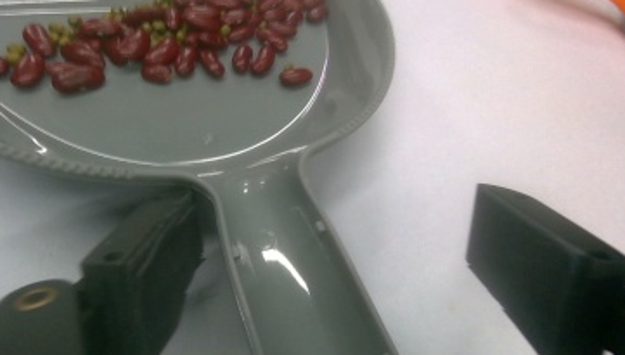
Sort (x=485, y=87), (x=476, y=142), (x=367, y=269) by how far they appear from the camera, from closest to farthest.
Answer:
1. (x=367, y=269)
2. (x=476, y=142)
3. (x=485, y=87)

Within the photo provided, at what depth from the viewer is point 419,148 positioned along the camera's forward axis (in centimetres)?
16.8

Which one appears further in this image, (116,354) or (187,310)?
(187,310)

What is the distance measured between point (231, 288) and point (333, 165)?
0.07m

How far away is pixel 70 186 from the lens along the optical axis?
0.372 feet

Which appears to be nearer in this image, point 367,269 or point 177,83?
point 367,269

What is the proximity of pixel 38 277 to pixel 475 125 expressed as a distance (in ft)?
0.61

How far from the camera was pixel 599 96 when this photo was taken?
227 millimetres

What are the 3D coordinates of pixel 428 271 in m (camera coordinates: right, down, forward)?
(0.042, 0.034, 0.137)

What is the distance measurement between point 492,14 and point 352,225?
0.622ft

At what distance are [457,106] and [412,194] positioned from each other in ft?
0.21

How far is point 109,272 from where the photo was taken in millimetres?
63

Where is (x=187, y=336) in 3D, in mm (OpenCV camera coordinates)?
(-36, 46, 105)

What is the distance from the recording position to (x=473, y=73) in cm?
20.7

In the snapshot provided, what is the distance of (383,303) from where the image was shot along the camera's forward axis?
0.13 m

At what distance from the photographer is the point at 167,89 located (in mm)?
153

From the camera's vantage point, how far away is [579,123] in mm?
207

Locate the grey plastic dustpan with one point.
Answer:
(191, 123)
